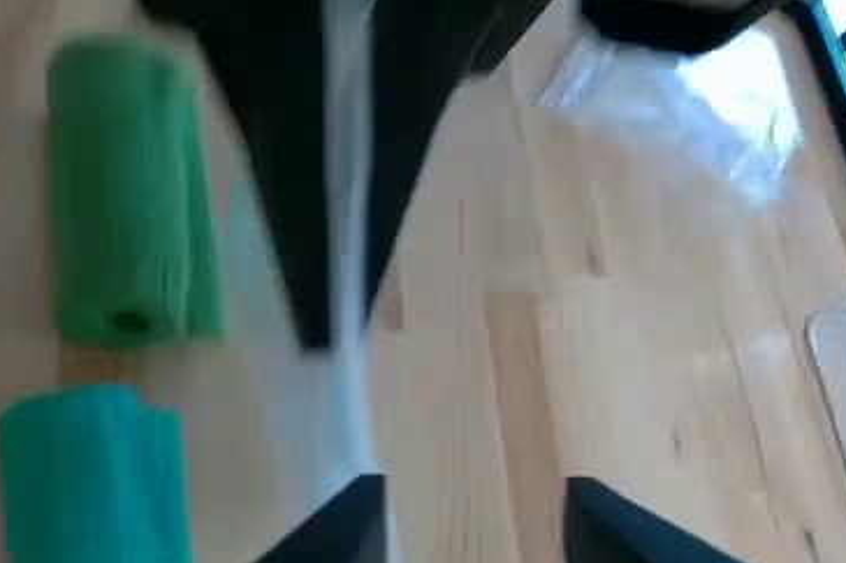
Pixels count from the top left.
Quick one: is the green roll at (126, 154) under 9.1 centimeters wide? yes
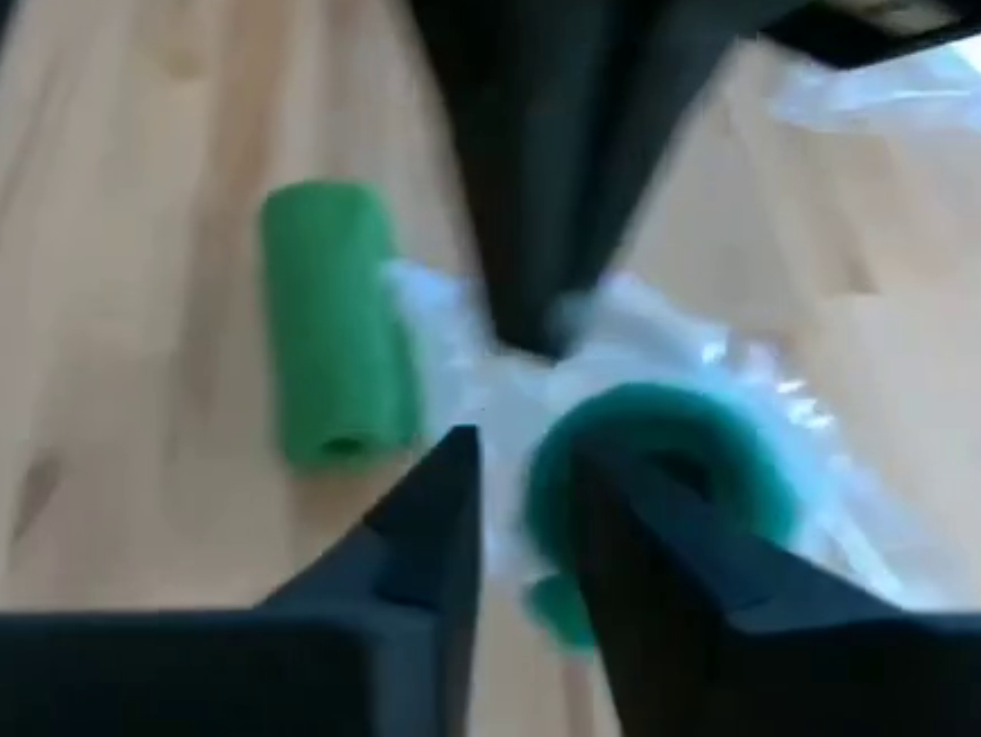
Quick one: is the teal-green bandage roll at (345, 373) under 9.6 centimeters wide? yes
